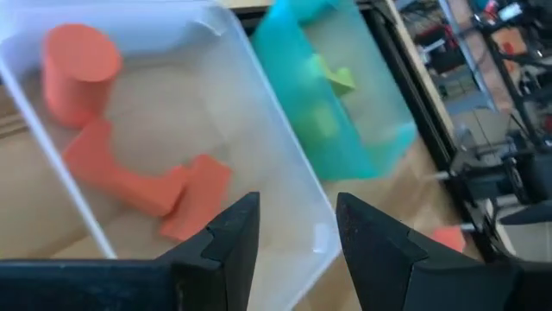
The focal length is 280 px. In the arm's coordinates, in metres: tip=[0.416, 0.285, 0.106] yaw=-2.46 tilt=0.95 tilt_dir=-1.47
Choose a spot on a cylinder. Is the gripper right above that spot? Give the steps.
Cylinder: at (82, 60)
Where the gripper would land: (192, 237)
Gap right in the image ≈ -0.084 m
Gap up in the image ≈ 0.063 m
Image right, in the arm's axes = (cos(yaw), sin(yaw)) = (cos(-2.46), sin(-2.46)) = (-0.777, -0.630)
Image up, in the arm's axes = (-sin(yaw), cos(yaw)) = (0.630, -0.777)
Move = gap right * image right + gap up * image up = -0.084 * (-0.777, -0.630) + 0.063 * (0.630, -0.777) = (0.105, 0.004) m
Target = tip + move = (0.416, 0.285) + (0.105, 0.004) = (0.521, 0.289) m
Distance to move = sqrt(0.105^2 + 0.004^2) = 0.105 m
Lined up (within 0.02 m)? 0.105 >= 0.02, so no
